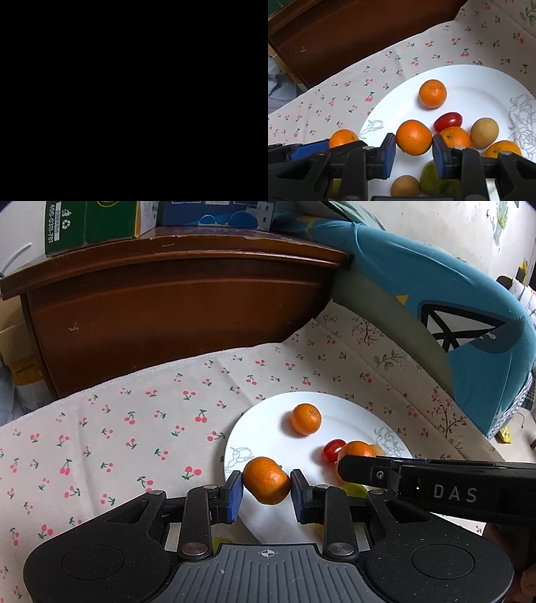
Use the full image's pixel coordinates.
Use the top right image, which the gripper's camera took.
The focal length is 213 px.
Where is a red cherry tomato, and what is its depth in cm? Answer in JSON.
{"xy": [448, 121], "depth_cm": 20.7}
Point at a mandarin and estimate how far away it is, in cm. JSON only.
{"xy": [432, 93], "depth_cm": 23.4}
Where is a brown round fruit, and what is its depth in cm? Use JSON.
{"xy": [484, 132], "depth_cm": 17.9}
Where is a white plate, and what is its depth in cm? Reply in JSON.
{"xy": [487, 85], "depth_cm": 23.3}
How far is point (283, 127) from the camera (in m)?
0.358
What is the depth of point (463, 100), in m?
0.239
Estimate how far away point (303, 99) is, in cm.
38.6
